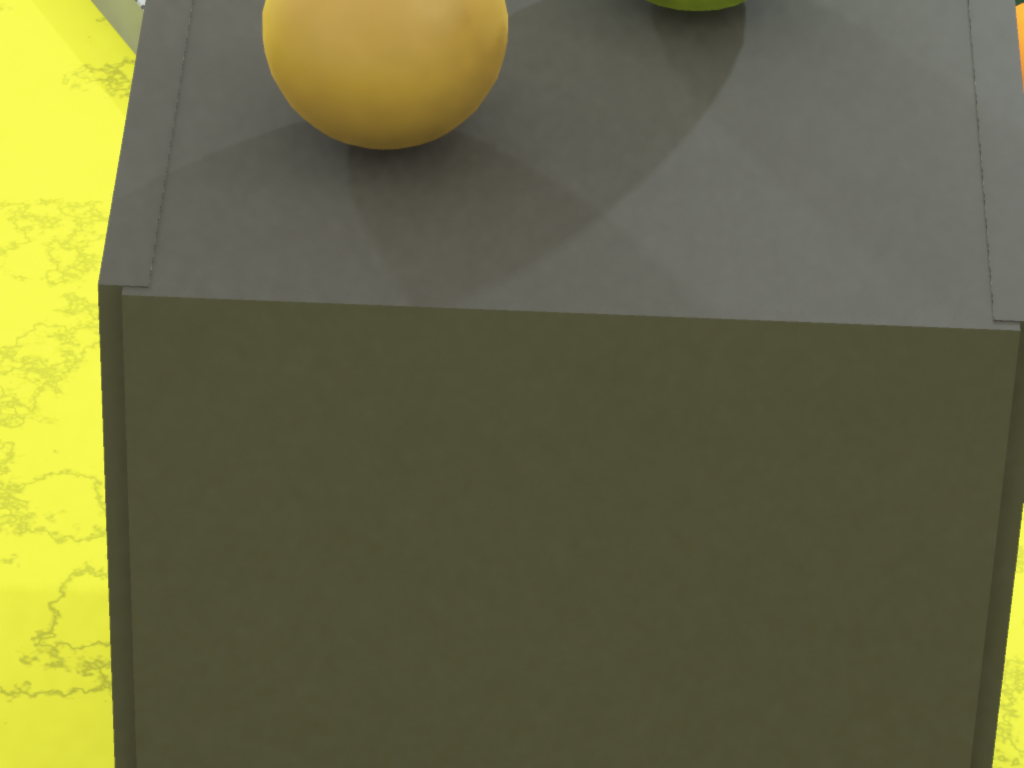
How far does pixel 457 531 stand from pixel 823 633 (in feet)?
0.349

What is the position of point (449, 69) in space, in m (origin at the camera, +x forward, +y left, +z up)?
(1.259, 0.017, 0.084)

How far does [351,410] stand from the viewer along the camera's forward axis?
126.3cm

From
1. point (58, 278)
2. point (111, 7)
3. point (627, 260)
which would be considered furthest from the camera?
point (111, 7)

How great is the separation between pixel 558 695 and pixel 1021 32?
0.595 metres

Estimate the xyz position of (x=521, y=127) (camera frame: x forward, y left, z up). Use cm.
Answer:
(130.7, -0.3, 7.1)

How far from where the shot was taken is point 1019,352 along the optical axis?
4.095ft

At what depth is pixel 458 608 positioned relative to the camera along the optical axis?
1.304m

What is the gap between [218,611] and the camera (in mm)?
1308

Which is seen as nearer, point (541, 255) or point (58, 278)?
point (541, 255)

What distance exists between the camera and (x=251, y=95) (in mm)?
1316

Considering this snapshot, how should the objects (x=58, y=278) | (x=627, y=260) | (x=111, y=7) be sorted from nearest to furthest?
(x=627, y=260)
(x=58, y=278)
(x=111, y=7)

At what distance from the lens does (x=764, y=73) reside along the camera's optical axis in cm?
133.1

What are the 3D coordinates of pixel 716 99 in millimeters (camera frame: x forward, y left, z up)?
(1320, -57, 79)

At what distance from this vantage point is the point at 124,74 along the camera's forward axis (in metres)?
1.900

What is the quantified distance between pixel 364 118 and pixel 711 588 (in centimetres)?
16.1

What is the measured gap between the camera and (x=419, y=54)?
1.254 metres

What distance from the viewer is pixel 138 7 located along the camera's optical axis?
189.1 cm

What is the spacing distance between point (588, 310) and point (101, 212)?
0.612m

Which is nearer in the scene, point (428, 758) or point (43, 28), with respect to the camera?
point (428, 758)

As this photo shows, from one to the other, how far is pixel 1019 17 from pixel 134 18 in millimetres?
353

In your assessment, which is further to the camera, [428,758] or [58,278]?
[58,278]

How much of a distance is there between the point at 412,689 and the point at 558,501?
0.080 metres
